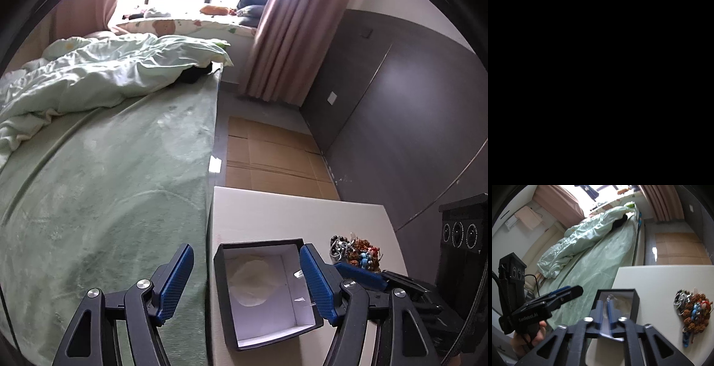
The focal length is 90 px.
Query: Tell me the distance from the camera to the point at column 658, row 307. Use cm. Return JSON.
Result: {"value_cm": 16.5}
Query: Is the point at column 651, row 253 or is the point at column 632, row 307 the farther one from the camera? Return JSON.
Result: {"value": "point at column 651, row 253"}
Query: Judging from the image, how far is the point at column 575, row 293 from the point at column 658, row 307? Use cm. Return JSON.
Result: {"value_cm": 18.2}
Query: How far is it from the point at column 651, row 253 over to the point at column 632, row 307? Use cm. Return JSON.
Result: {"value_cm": 86.4}
Query: camera to the point at column 573, row 301 distance pls
Use cm. Return JSON.
Result: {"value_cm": 35.2}
